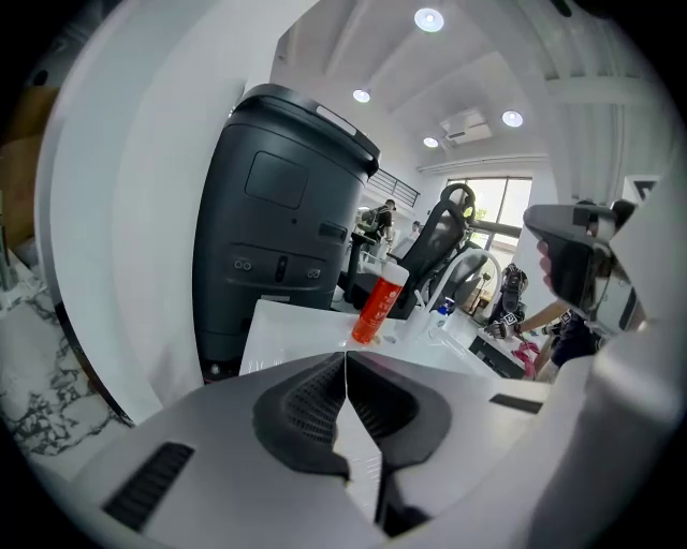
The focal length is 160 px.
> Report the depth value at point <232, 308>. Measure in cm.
Around 44.6cm.
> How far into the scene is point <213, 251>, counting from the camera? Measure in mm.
Around 371mm.
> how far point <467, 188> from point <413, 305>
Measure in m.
Around 0.666m.
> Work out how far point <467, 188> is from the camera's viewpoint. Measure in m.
Around 0.615m.
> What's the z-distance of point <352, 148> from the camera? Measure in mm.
Around 424mm.
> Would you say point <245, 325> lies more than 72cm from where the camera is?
No.
